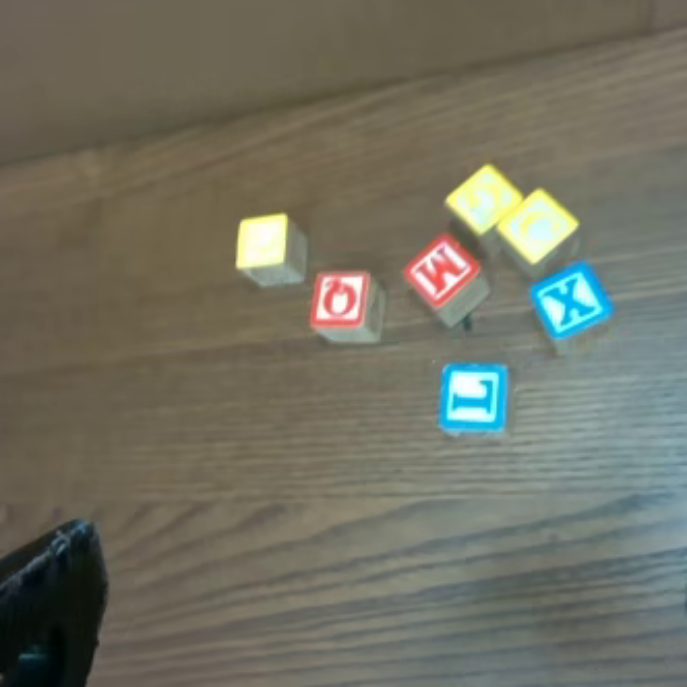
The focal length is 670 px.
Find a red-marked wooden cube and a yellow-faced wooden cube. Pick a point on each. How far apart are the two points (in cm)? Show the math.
Red-marked wooden cube: at (443, 274), depth ~ 33.7 cm
Yellow-faced wooden cube: at (539, 228), depth ~ 32.8 cm
Offset in the image plane ~ 5.1 cm
Depth offset = 33.7 - 32.8 = 0.9 cm
Straight-line distance = sqrt(offset in the image plane**2 + depth offset**2) = sqrt(5.1**2 + 0.9**2) = 5.2 cm
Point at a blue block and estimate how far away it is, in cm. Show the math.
Location: (474, 383)
Edge pixels: (441, 398), (508, 398)
Apparent span = 508 - 441 = 67 px
Actual span ~ 3.1 cm
Depth = focal length * actual span / apparent span = 670 * 3.1 / 67 = 31.0 cm
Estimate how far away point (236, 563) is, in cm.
35.3
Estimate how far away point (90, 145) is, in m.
0.496
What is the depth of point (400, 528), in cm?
33.3
